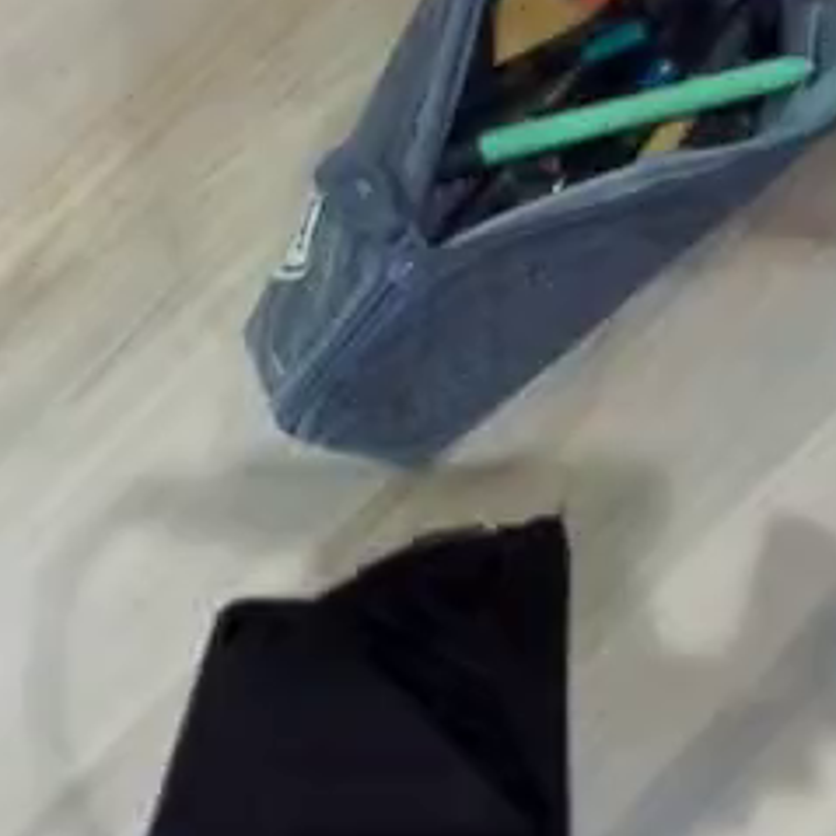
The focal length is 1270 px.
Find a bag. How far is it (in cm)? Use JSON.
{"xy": [407, 327], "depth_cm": 36.3}
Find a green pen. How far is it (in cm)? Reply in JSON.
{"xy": [764, 78], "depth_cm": 40.9}
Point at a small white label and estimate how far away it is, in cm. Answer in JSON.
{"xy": [288, 271], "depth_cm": 39.6}
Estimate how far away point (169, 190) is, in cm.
43.6
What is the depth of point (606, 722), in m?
0.437
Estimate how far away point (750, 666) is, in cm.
44.5
